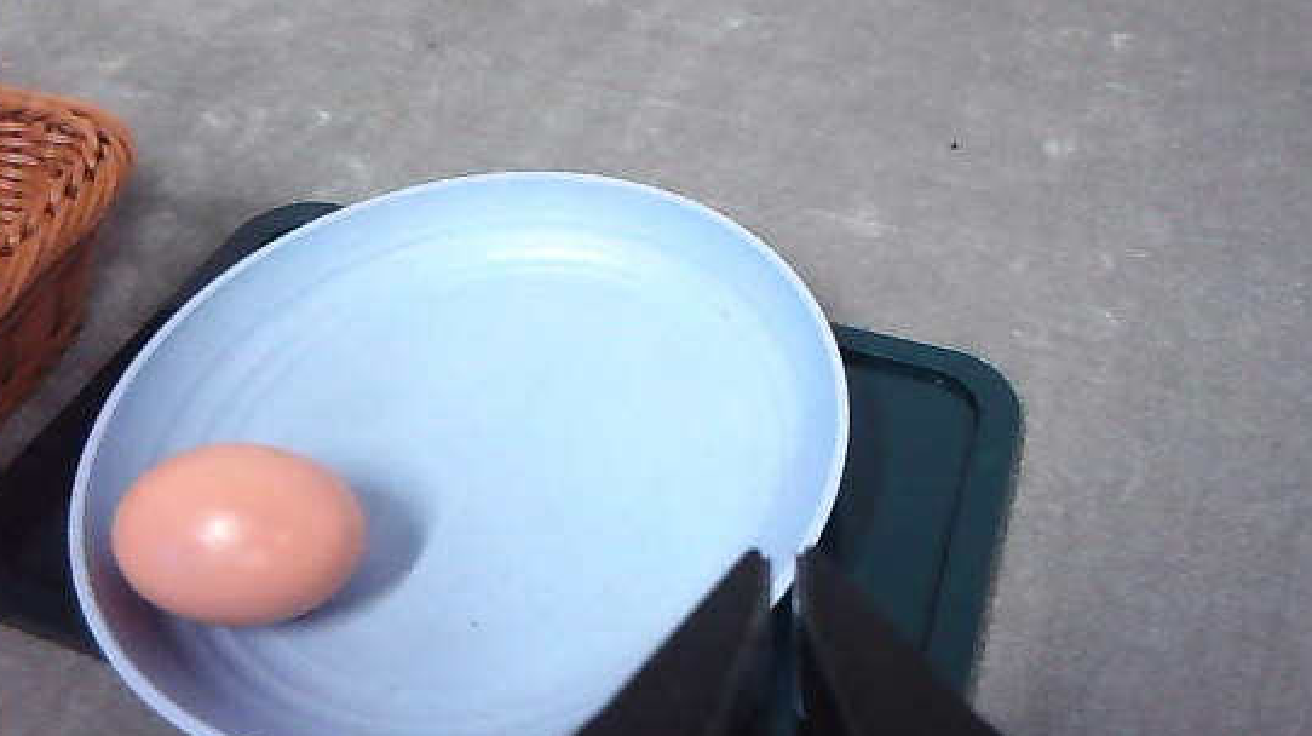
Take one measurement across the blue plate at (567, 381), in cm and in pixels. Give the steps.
Physical size ~ 19.4 cm
Edge pixels: (131, 684), (772, 254)
Apparent size = sqrt((772 - 131)**2 + (684 - 254)**2) = 772 px
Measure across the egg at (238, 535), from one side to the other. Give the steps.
Physical size ~ 4.2 cm
Edge pixels: (238, 444), (238, 625)
Apparent size = 625 - 444 = 181 px
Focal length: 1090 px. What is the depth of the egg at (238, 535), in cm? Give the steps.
Distance from the camera = focal length * physical size / apparent size = 1090 * 4.2 / 181 = 25.3 cm
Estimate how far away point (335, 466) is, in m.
0.30
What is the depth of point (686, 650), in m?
0.10
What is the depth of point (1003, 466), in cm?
31.5
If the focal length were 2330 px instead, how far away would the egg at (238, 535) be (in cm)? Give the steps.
Distance from the camera = focal length * physical size / apparent size = 2330 * 4.2 / 181 = 54.1 cm
